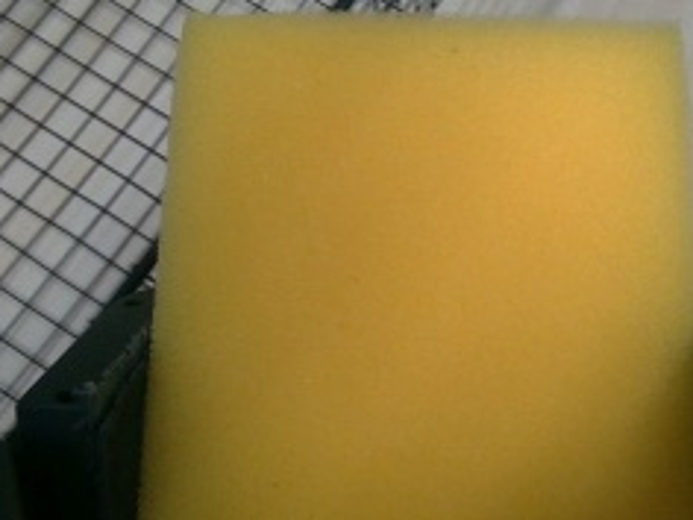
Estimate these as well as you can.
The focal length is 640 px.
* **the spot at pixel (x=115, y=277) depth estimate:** 21 centimeters.
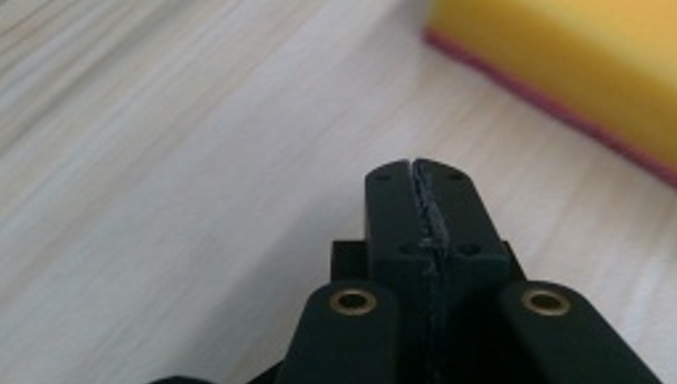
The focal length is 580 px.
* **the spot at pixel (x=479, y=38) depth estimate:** 14 centimeters.
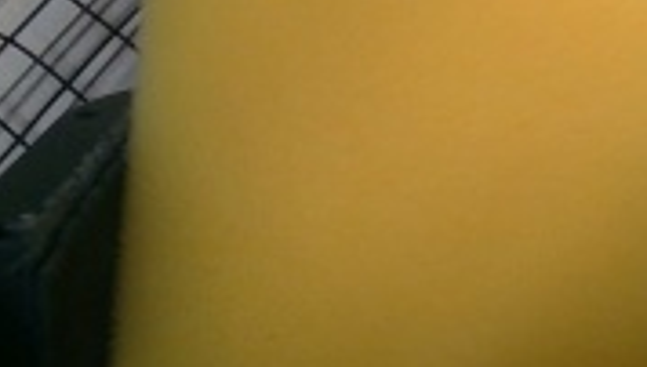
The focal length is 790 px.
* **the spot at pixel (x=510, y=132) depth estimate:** 7 centimeters.
